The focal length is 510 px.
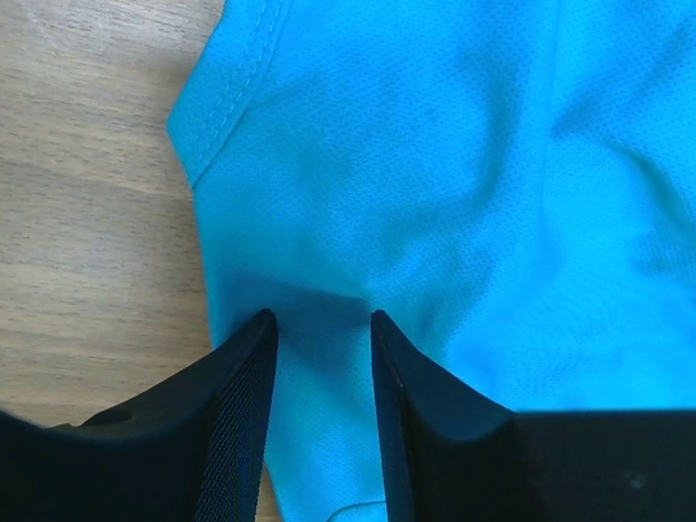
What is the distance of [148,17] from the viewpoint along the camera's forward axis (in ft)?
0.400

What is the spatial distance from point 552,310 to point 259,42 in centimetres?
11.8

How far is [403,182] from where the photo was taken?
14.0 centimetres

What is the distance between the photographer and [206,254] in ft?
0.454

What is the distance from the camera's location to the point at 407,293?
15.0 cm

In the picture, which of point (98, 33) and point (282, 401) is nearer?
point (98, 33)

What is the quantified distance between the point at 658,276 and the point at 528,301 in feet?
0.154

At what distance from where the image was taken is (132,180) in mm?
133

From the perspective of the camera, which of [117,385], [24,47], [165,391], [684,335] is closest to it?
[165,391]

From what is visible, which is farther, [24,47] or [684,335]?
[684,335]

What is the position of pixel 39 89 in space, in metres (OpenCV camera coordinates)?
(-0.075, -0.042, 0.122)

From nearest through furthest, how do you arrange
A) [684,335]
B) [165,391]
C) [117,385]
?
1. [165,391]
2. [117,385]
3. [684,335]

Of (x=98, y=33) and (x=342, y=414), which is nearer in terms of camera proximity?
(x=98, y=33)

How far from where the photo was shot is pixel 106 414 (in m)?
0.076

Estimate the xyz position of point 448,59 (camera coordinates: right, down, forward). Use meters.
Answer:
(0.026, -0.053, 0.132)

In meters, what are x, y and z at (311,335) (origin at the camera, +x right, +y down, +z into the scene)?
(-0.011, 0.022, 0.151)

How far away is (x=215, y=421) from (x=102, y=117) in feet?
0.285

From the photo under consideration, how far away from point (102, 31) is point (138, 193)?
4.0cm

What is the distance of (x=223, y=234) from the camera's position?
5.38 inches

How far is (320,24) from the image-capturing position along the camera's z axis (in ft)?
0.412

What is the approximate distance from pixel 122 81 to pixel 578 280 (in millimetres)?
143

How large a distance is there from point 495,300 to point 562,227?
0.104 feet

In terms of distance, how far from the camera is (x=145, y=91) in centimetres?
12.7
